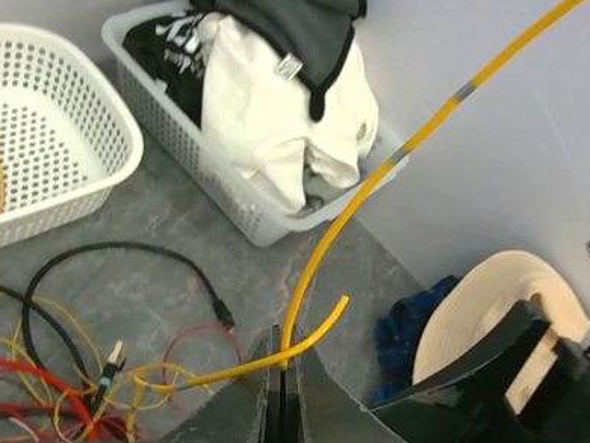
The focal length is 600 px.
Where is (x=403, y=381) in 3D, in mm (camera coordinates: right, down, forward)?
(124, 183, 667)

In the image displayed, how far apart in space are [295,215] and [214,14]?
253 mm

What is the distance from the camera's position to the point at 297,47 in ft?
2.262

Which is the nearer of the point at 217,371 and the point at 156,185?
the point at 217,371

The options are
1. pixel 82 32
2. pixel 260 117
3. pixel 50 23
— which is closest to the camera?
pixel 260 117

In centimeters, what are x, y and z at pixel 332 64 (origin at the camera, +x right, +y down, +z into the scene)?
(4.3, -18.1, 70.2)

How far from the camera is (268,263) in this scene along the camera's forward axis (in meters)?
0.718

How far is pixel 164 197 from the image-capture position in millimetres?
715

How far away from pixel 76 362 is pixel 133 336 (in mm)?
65

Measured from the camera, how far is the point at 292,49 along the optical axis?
690mm

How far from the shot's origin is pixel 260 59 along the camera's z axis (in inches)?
26.88

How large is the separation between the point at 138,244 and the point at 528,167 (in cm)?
45.6

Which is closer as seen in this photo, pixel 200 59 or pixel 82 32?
pixel 200 59

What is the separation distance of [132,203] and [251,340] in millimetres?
212

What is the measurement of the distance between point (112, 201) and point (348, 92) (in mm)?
312

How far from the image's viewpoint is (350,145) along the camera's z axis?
74.9 cm

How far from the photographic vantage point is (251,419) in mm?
84

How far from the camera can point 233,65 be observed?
0.683m

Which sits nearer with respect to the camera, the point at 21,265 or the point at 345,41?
the point at 21,265

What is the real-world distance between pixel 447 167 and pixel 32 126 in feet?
1.656

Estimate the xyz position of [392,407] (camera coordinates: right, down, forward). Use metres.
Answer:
(0.048, 0.092, 0.287)

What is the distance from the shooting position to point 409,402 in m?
0.287

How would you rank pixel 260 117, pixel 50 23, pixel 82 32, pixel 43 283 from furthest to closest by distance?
pixel 82 32 → pixel 50 23 → pixel 260 117 → pixel 43 283
